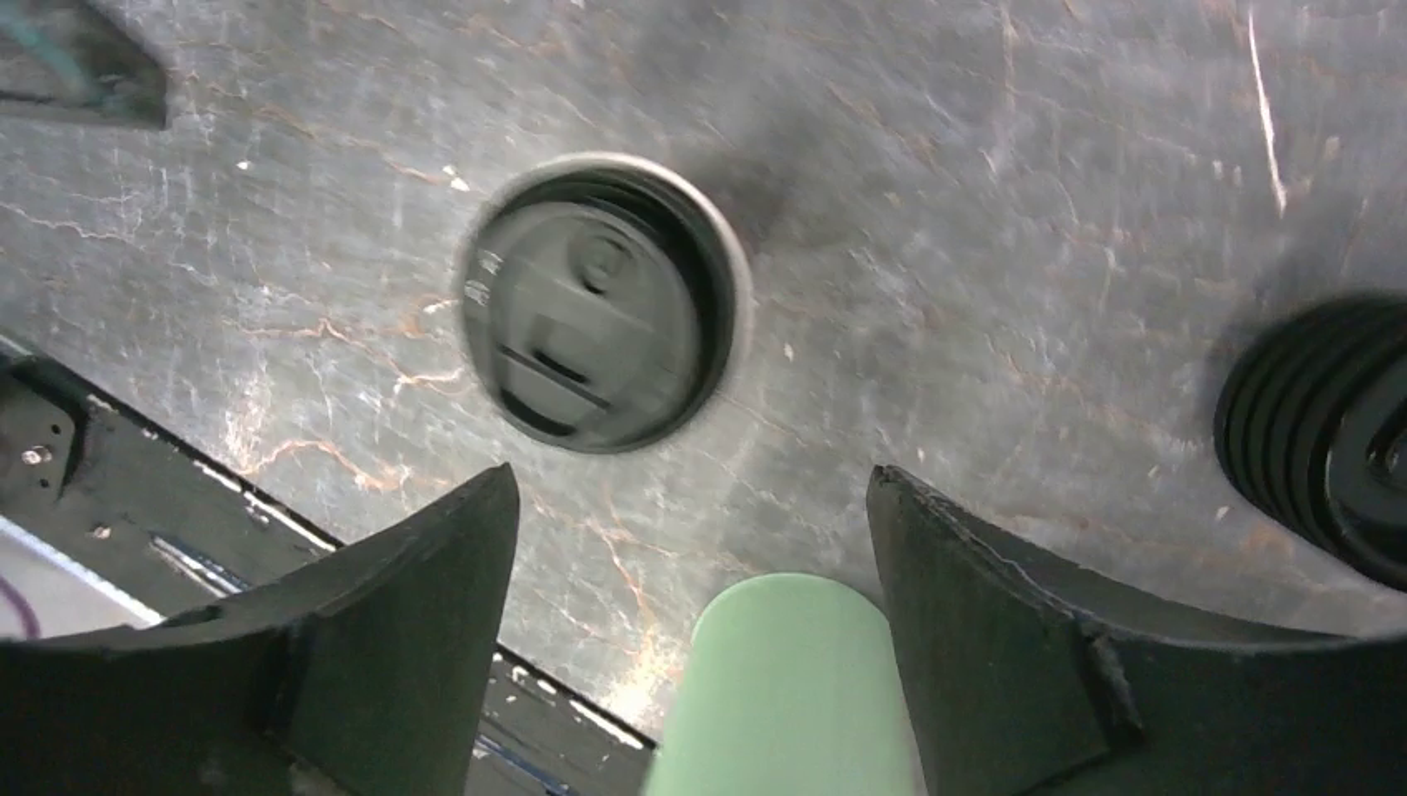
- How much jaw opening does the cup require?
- 85mm
